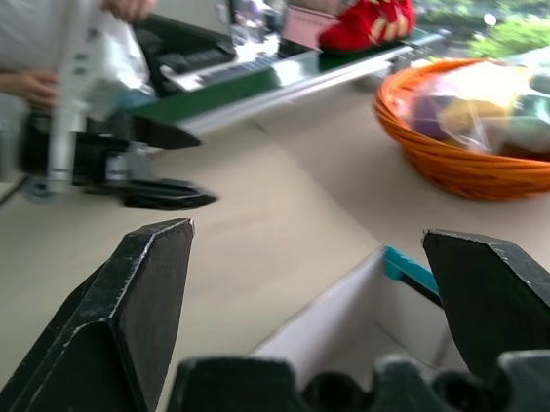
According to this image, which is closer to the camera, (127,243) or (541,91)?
(127,243)

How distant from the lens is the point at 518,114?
1.182 feet

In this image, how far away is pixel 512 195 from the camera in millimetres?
379

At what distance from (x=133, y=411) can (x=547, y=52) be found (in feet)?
1.648

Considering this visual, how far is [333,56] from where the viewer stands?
58.5 cm

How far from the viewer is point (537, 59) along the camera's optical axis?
403 millimetres

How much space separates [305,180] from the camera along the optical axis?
1.476 ft

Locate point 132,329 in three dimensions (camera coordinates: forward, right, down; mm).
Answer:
(62, -23, 20)

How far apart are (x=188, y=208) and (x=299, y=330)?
0.141 m

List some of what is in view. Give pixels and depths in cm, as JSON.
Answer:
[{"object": "shoe", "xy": [369, 21], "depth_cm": 57.8}]

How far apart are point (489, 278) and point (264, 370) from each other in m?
0.049

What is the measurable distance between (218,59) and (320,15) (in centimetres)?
37.3

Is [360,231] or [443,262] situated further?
[360,231]

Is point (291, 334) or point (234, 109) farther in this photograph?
point (234, 109)

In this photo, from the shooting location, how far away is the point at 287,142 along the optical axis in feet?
1.713

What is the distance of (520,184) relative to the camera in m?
0.356

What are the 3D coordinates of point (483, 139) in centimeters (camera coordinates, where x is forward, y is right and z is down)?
(36.7, 20.0, -6.4)

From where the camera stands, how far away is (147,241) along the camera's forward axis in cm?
7.6
